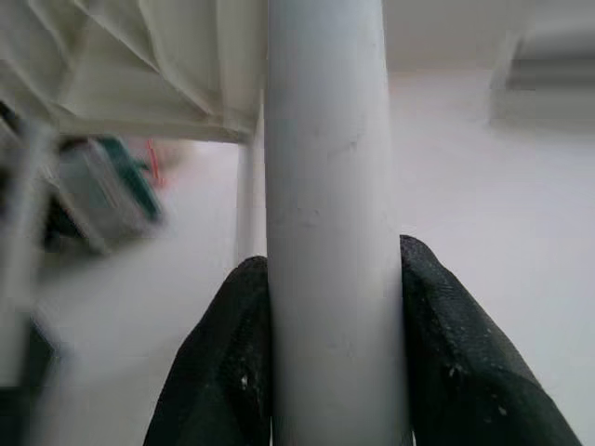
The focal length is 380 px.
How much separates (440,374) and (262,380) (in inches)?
1.16

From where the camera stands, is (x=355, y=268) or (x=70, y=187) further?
(x=70, y=187)

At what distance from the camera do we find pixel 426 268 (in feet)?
0.244

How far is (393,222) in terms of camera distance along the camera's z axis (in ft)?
0.257

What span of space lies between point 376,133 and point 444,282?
32mm

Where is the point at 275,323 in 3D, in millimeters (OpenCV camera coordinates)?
(-4, 20, 73)

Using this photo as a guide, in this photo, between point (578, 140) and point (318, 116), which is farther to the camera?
point (578, 140)

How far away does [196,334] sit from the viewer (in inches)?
2.68

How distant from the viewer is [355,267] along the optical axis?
0.229 feet

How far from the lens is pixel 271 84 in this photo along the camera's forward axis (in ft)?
0.264

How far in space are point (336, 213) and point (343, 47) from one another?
0.033 metres

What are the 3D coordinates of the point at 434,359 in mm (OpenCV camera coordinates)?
(22, 23, 61)

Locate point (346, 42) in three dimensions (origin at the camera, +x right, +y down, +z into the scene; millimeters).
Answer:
(10, -35, 75)

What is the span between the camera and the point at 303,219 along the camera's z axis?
0.073 metres

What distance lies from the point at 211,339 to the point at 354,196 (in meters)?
0.037

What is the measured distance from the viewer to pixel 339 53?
0.247 feet

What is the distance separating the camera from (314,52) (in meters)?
0.075

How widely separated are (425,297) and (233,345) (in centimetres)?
3.5

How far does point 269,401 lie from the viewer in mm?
71

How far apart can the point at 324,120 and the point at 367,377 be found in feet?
0.162
